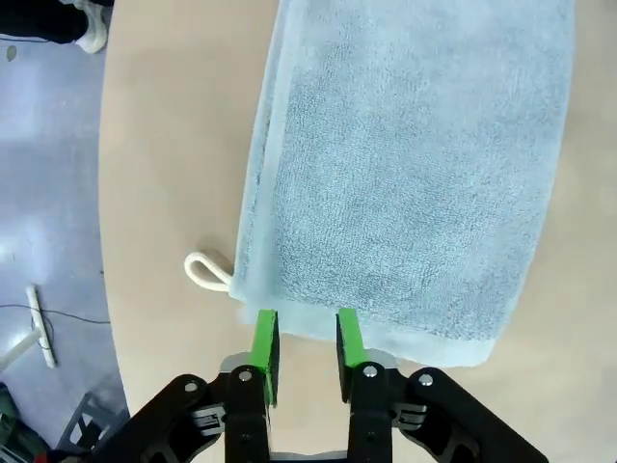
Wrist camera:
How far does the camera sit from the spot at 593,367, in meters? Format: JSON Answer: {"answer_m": 0.209}
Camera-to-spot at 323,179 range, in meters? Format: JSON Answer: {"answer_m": 0.183}
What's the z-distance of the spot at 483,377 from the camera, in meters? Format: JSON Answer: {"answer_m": 0.217}
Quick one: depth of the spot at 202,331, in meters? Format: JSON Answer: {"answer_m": 0.223}
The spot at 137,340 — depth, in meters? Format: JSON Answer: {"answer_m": 0.233}
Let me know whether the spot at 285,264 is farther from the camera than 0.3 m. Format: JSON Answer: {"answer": false}
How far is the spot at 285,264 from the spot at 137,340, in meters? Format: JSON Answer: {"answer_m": 0.134}
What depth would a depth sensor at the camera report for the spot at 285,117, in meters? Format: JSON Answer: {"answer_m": 0.175}
